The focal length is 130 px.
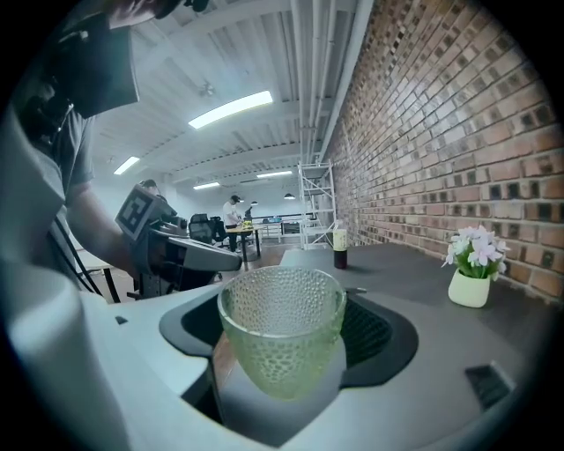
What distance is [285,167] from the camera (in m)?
4.419

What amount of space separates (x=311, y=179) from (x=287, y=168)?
1.382m

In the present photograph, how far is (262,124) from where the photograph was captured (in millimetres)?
2425

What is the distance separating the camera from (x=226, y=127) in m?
2.119

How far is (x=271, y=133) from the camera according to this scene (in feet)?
9.199

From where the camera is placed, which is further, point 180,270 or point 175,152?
point 175,152

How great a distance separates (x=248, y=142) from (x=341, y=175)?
2.548 m

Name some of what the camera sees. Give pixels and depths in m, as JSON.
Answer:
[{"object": "cup", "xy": [282, 330], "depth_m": 0.112}]

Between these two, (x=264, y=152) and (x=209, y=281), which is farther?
(x=264, y=152)

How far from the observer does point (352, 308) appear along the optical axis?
0.080 meters

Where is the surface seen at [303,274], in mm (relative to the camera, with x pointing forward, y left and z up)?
(112, -19, -46)

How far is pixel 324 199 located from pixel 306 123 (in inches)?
68.88

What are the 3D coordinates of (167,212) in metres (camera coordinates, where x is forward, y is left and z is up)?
(0.174, 0.183, 0.016)

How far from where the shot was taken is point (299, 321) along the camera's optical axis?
112 mm

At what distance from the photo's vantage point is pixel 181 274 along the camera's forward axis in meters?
0.162

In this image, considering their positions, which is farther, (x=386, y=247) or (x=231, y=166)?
(x=231, y=166)

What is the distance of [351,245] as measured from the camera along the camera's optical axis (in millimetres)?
1736

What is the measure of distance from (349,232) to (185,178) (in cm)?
514.7
